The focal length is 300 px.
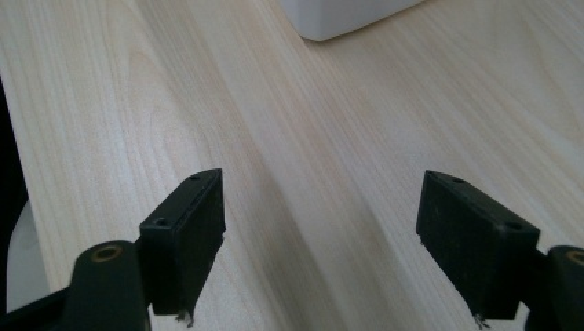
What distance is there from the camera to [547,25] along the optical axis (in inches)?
6.11

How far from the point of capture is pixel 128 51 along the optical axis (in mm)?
159

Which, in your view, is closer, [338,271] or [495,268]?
[495,268]

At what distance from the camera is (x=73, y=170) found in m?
0.141

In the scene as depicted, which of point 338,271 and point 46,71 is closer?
point 338,271

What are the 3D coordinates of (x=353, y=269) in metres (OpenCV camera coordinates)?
(0.026, 0.044, 0.125)

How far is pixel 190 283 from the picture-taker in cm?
7.1

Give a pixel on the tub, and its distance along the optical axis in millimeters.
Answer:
(345, 17), 141 millimeters

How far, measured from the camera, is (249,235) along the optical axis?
0.130 meters

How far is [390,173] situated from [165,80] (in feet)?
0.394

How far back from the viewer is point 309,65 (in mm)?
153

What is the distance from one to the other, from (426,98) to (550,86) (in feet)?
0.201

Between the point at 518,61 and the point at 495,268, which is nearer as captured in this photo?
the point at 495,268

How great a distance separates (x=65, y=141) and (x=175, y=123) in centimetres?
5.5

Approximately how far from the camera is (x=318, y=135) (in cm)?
14.2

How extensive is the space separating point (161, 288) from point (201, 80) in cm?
11.2

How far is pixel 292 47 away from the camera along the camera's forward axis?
156mm

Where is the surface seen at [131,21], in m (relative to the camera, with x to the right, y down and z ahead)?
(-0.089, -0.080, 0.165)
